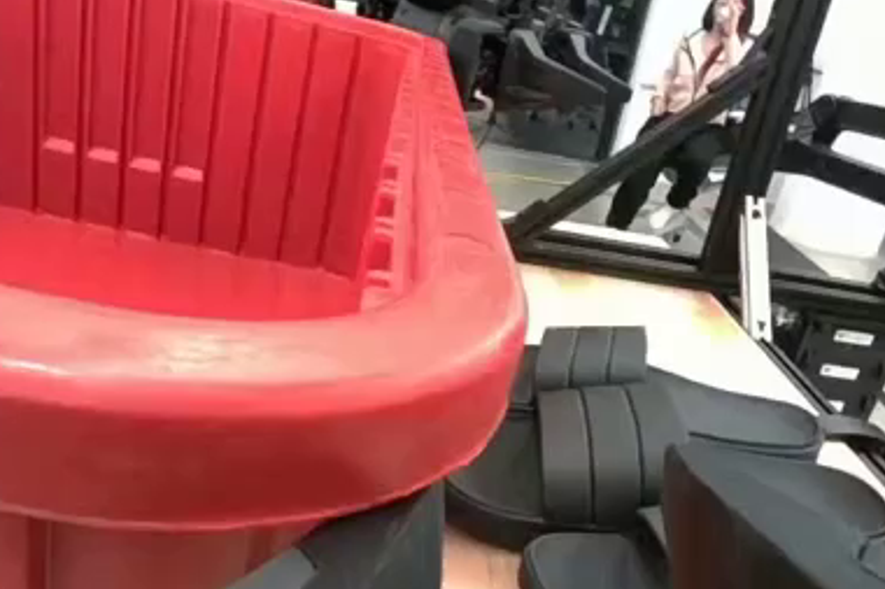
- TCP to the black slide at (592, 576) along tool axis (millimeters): 178
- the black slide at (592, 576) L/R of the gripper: right
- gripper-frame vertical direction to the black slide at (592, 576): down
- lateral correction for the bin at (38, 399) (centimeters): left: 5.2
